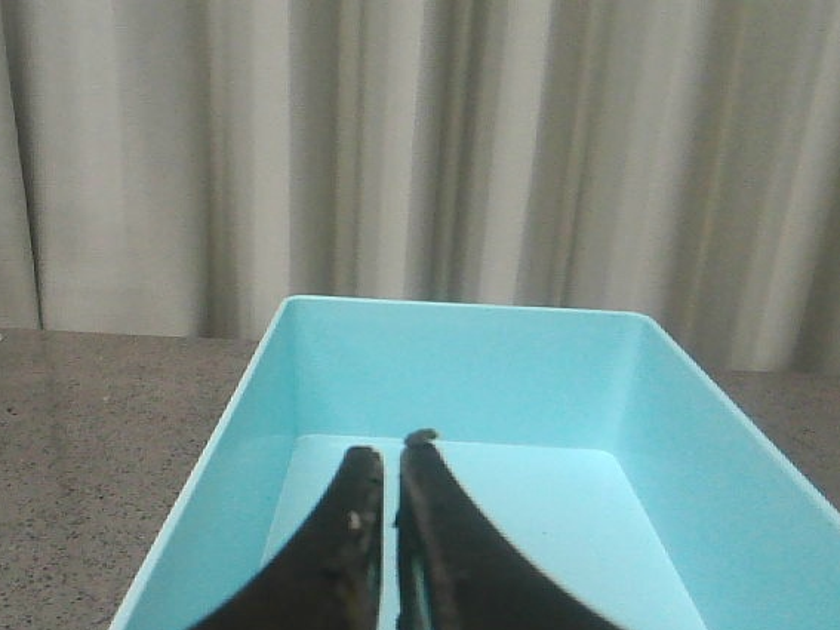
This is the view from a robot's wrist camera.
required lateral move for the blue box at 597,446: right
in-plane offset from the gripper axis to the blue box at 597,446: right 148 mm, down 182 mm
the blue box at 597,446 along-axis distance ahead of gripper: 341 mm
